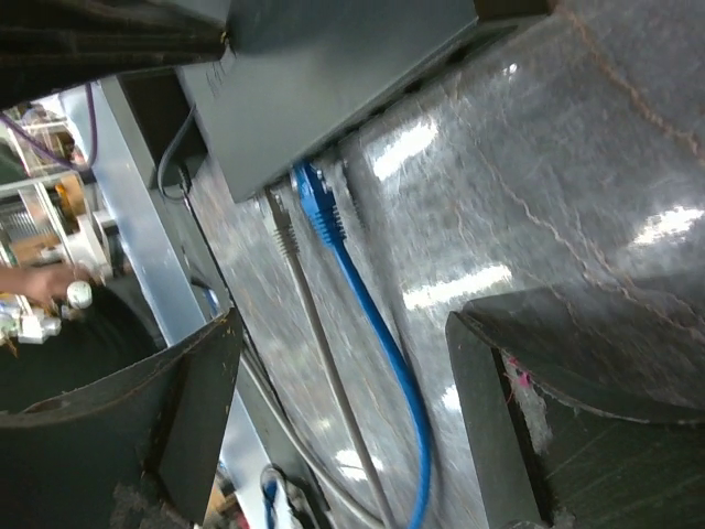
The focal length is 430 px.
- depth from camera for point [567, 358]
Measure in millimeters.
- 120 millimetres
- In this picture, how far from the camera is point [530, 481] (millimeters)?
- 85 millimetres
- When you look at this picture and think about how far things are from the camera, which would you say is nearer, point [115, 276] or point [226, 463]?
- point [226, 463]
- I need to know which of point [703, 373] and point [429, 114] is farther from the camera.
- point [429, 114]
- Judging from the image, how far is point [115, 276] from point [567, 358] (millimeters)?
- 1096 millimetres
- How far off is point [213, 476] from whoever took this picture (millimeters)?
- 118 millimetres
